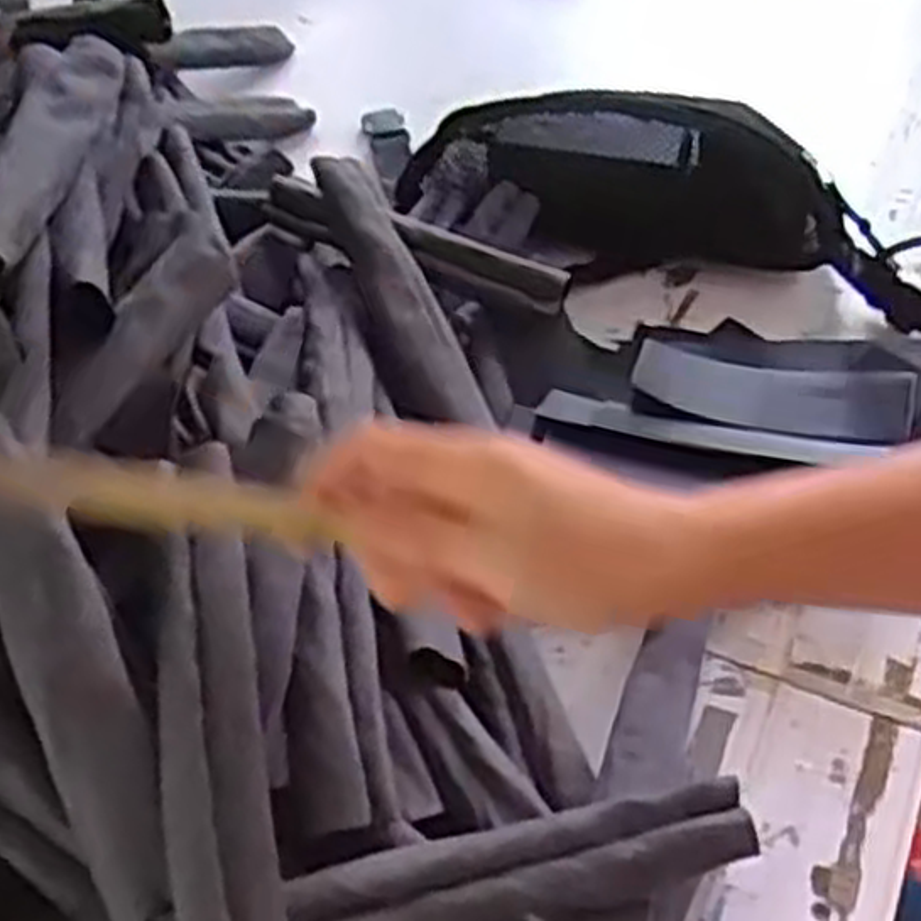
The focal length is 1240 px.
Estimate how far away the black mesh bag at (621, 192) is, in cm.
79.8
